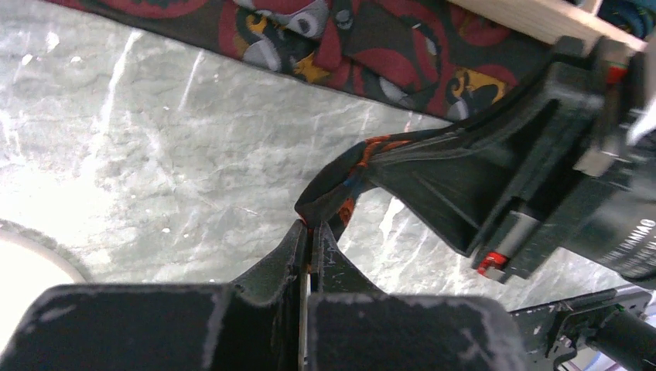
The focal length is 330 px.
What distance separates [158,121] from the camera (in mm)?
168

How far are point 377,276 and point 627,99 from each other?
19.3 centimetres

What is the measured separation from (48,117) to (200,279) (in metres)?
0.12

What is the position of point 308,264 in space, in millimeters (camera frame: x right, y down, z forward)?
(-6, 23, 100)

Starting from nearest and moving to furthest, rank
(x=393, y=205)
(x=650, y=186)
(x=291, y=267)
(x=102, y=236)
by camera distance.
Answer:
(x=291, y=267) → (x=650, y=186) → (x=102, y=236) → (x=393, y=205)

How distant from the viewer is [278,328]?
48 millimetres

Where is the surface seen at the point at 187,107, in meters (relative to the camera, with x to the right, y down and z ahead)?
(-0.072, -0.041, 0.171)

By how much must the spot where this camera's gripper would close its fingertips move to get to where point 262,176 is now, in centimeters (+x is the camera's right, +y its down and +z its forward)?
(-3.2, -2.4, 5.0)

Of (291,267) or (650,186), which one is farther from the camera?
(650,186)

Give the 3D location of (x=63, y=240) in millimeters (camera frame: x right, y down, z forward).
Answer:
(-135, 27, 169)

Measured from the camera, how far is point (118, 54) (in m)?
0.15

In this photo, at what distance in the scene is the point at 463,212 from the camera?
0.545ft

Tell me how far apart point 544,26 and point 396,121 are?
0.11 meters

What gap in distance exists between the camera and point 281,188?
0.21m

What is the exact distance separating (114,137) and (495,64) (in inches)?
9.50

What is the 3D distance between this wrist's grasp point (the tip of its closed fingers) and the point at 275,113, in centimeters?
7.5

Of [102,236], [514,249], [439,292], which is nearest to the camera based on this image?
[514,249]

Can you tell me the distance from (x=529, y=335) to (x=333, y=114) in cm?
37.2

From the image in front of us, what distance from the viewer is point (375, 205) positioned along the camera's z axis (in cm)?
23.9

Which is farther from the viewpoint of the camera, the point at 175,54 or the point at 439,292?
the point at 439,292

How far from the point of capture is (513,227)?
142 mm

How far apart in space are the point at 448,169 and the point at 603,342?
43.3cm

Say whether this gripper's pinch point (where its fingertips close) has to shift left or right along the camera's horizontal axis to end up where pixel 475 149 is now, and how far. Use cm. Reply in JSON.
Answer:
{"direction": "right", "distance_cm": 6.9}

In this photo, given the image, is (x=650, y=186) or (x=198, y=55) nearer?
(x=650, y=186)

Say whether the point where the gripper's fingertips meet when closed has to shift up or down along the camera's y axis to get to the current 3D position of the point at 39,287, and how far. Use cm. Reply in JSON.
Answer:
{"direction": "down", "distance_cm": 3.2}

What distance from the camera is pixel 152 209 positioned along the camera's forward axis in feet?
0.59

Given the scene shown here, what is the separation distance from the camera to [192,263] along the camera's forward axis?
0.658 feet
